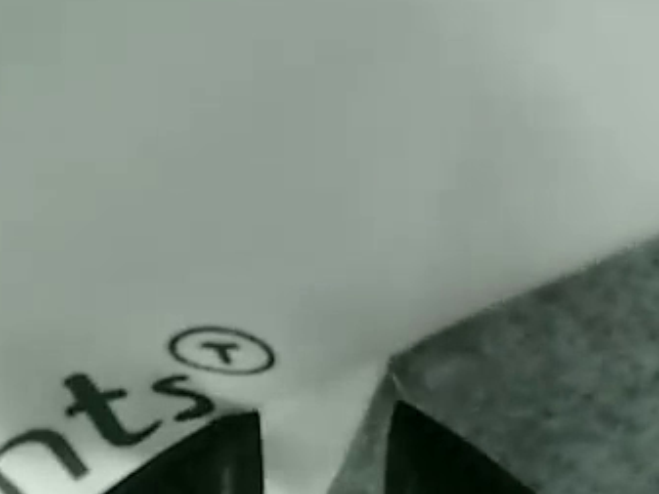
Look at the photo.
Operator: Could you estimate how far the surface at (372, 313) is from the camera, in millimeters?
Robot: 124
Operator: So how much further back is the surface at (421, 387) than the surface at (407, 10), then, in millimeters?
Robot: 31
Operator: From where this photo was taken, how far away is the printed white cloth at (276, 49), in millimeters?
Robot: 102
Operator: Tell me: the surface at (120, 469) or the surface at (276, 61), which is nearer the camera?
Robot: surface at (276, 61)
Operator: what is distance of the surface at (485, 317) to the camera
In millimeters, please.
Robot: 126
